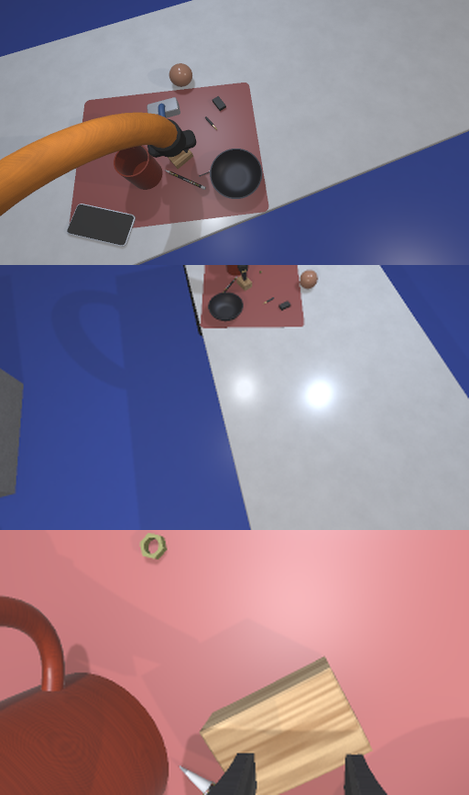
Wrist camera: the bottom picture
### How far is the nut @ (146, 546) from where the picture was taken? Answer in a sentence.
I'd estimate 148 millimeters.

### Please give distance of the mug @ (7, 778) from the nut @ (146, 546). Tell me briefly.
approx 104 millimeters

### What's the depth of the block @ (288, 730) in this frame? Tell me briefly.
Around 129 millimeters.

### Quick check: how far is pixel (349, 628) from the block @ (288, 730)? Tell me briefly.
Approximately 48 millimeters.

### Give me the direct distance from pixel (341, 614) to pixel (386, 628). Tell me briefly.
Looks like 20 millimeters.

### depth check: the mug @ (7, 778) beyond pixel (463, 628)?
Nope

### Please give distance of pixel (43, 682) from pixel (463, 628). Tell me briefly.
173 millimeters or so.

